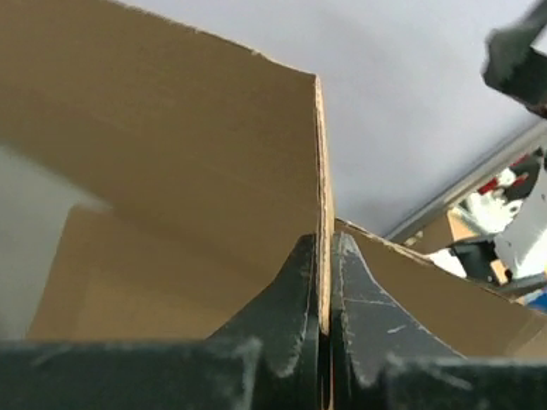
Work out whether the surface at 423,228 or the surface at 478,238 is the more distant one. The surface at 423,228 is the more distant one.
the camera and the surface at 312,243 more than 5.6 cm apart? yes
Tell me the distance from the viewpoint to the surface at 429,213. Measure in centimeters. 96.4 cm or so.
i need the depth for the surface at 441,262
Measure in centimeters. Estimated at 73.4 cm.
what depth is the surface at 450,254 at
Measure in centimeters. The depth is 74.5 cm.
